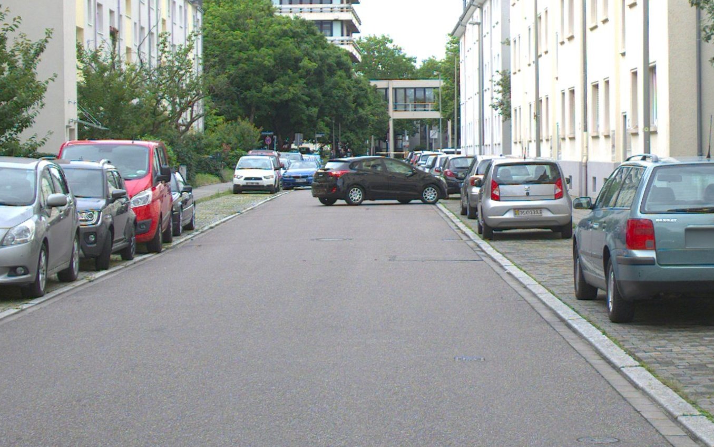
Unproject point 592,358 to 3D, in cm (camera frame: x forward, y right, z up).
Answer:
(1353, 176, -100)

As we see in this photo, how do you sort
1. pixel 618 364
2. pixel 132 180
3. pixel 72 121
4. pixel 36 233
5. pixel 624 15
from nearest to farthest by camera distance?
pixel 618 364 → pixel 36 233 → pixel 132 180 → pixel 624 15 → pixel 72 121

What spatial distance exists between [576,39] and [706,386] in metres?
47.2

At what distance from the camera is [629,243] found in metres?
15.5

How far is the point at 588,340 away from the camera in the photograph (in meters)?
14.9

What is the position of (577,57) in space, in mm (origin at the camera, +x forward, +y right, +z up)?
(58635, 7182, 5375)

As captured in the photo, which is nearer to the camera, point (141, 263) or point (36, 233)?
point (36, 233)

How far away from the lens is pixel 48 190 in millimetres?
22633

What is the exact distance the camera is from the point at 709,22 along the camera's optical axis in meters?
38.0

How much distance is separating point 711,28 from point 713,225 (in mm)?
23625

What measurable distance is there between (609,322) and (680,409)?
5.22m

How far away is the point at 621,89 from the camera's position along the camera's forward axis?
161 feet

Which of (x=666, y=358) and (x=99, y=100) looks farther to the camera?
(x=99, y=100)

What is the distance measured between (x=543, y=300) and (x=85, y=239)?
22.8 feet

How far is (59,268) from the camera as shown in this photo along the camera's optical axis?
21.2 metres

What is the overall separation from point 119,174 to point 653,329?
13845 millimetres

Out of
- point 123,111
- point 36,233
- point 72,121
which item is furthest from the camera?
point 123,111

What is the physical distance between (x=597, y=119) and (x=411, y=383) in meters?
41.7

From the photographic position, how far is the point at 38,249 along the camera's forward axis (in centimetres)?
2050

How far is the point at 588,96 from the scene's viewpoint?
184 ft

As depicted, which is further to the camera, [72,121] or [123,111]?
[123,111]

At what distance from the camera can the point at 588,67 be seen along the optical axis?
5485cm

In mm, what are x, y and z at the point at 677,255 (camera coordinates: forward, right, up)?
(15175, 2700, -266)
